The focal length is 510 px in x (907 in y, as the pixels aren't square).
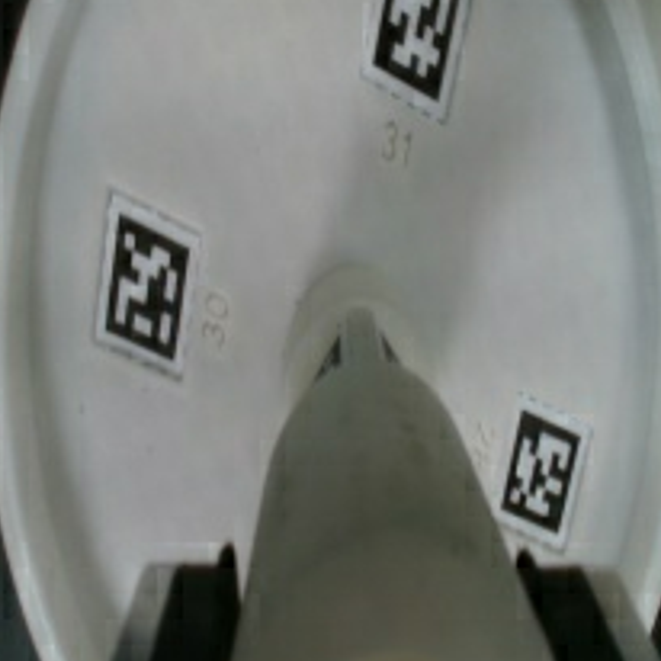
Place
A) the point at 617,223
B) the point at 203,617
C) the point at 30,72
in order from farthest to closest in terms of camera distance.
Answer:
1. the point at 617,223
2. the point at 30,72
3. the point at 203,617

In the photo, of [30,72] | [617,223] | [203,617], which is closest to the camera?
[203,617]

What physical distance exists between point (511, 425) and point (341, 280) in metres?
0.061

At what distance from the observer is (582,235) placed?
15.3cm

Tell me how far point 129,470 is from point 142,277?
0.035 meters

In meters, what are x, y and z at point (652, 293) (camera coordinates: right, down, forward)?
(0.100, -0.006, 0.155)

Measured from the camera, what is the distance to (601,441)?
0.163 m

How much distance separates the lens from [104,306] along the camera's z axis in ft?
0.496

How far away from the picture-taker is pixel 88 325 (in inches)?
5.97

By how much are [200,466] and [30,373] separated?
0.051 meters

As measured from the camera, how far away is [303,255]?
151 mm

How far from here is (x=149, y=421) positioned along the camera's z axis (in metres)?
0.156

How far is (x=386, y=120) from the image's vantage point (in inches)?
5.78

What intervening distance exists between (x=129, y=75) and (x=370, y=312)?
3.06 inches

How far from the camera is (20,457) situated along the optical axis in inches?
5.88

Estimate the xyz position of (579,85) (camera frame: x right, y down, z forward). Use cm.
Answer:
(7.2, -4.0, 14.6)

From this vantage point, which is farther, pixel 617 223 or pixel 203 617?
pixel 617 223

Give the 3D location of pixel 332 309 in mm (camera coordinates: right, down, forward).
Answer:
(0, -4, 151)

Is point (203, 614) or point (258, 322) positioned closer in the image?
point (203, 614)

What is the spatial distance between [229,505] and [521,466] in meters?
0.094

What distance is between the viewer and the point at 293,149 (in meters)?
0.147

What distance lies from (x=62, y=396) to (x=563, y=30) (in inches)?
6.23

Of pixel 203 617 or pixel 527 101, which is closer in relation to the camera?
pixel 203 617
